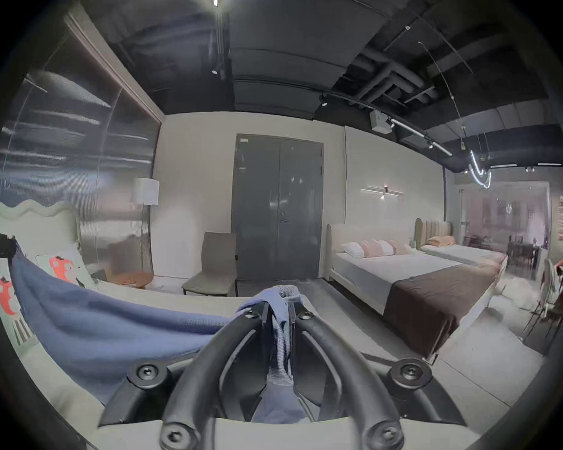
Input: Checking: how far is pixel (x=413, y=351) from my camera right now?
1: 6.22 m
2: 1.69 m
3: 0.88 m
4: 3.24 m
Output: 3: 0.88 m
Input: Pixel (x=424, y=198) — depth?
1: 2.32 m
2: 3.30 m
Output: 2: 3.30 m
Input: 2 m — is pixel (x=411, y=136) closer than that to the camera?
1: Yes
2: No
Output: 2: No
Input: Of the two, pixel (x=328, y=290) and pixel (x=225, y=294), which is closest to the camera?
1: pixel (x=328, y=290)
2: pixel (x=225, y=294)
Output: 2: pixel (x=225, y=294)
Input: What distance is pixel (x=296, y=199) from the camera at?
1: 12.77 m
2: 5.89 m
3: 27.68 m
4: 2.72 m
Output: 4: 2.72 m
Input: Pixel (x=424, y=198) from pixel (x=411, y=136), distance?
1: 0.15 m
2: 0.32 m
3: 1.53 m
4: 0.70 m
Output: 3: 1.53 m
